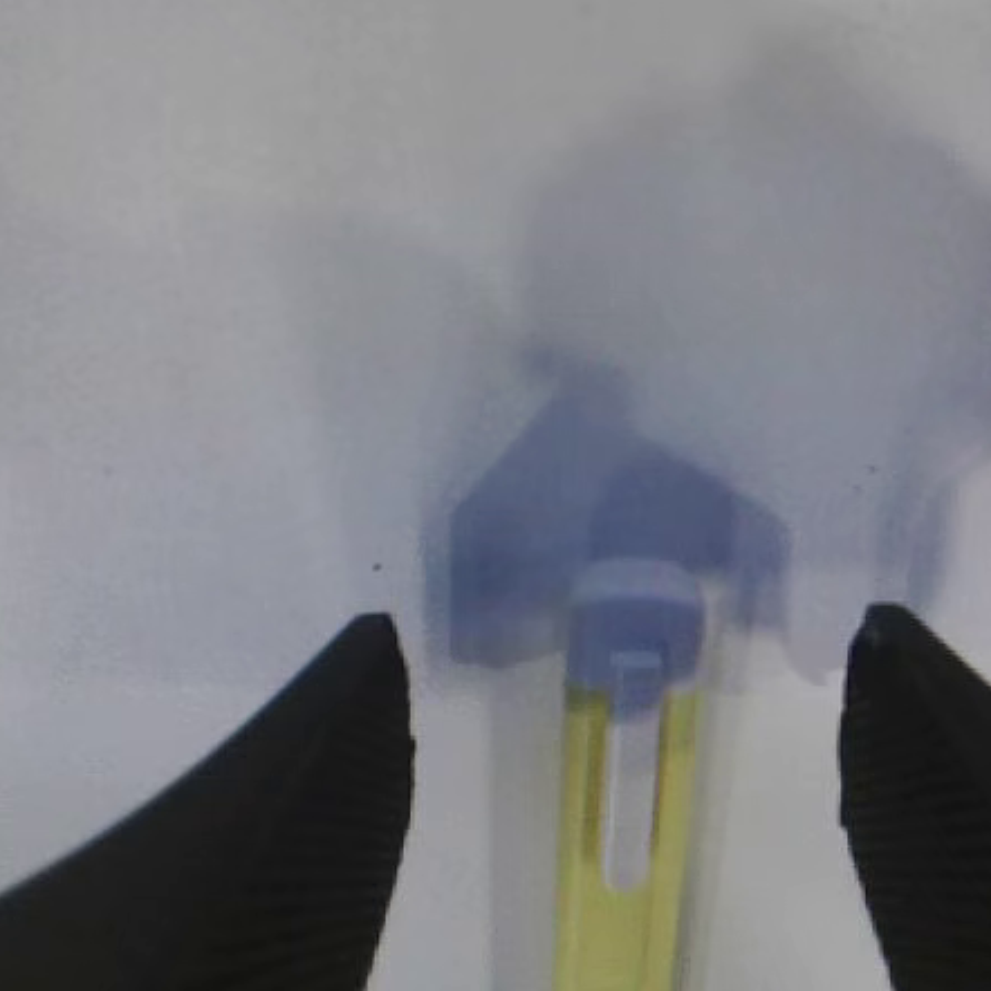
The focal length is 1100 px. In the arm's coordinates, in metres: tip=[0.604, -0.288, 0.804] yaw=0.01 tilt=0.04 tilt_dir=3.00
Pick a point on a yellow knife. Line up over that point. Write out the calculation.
Yellow knife: pixel (637, 835)
Spot straight below the gripper: (616, 640)
Offset right in the image ≈ 0.003 m
Offset up in the image ≈ -0.022 m
Image right, in the arm's axes = (cos(yaw), sin(yaw)) = (cos(0.01), sin(0.01)) = (1.000, 0.010)
Image up, in the arm's axes = (-sin(yaw), cos(yaw)) = (-0.010, 1.000)
Move = offset right × image right + offset up × image up = 0.003 × (1.000, 0.010) + (-0.022) × (-0.010, 1.000) = (0.003, -0.022) m
Target = tip + move = (0.604, -0.288) + (0.003, -0.022) = (0.607, -0.310) m
Distance to move = √(0.003² + (-0.022)²) = 0.022 m
Already lined up (within 0.02 m)? 0.022 ≥ 0.02, so no
